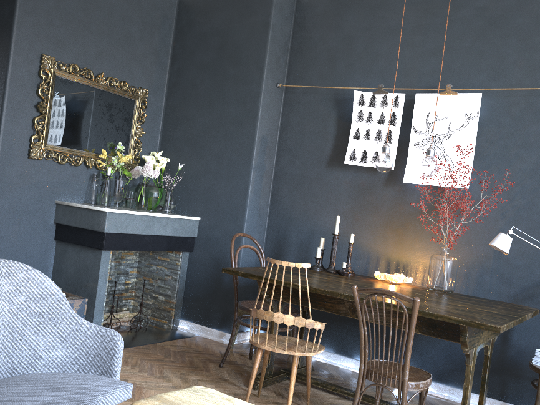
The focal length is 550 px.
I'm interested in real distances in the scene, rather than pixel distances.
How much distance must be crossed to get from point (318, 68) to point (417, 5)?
35.1 inches

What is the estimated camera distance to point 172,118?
16.5 feet

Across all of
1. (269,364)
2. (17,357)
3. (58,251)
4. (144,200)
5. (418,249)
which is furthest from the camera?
(144,200)

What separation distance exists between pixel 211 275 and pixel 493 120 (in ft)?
8.09

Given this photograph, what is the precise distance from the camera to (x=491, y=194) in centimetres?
371

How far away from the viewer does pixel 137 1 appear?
4.73 meters

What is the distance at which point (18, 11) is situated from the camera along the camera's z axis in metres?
3.88

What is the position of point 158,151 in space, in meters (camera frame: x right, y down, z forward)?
(-1.03, -0.47, 5.08)

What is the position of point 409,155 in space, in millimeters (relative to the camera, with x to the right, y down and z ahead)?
(993, -333, 3954)

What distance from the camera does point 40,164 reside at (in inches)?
162

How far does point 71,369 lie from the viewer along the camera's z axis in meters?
2.06

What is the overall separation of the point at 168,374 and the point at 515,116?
280 centimetres

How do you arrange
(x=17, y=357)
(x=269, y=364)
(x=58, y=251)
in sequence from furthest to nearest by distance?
(x=58, y=251), (x=269, y=364), (x=17, y=357)

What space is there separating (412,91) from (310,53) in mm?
980

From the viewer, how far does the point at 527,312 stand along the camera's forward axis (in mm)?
3112

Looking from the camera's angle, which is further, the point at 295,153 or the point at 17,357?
the point at 295,153

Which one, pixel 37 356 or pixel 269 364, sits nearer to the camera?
pixel 37 356

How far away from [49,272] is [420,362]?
9.37 feet

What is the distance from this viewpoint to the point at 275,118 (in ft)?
15.3

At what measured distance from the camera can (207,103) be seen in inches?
189

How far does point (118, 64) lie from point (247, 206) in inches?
63.6

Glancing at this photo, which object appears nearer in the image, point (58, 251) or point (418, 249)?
point (418, 249)

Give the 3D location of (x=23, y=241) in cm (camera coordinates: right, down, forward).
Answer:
(-182, 29, 407)
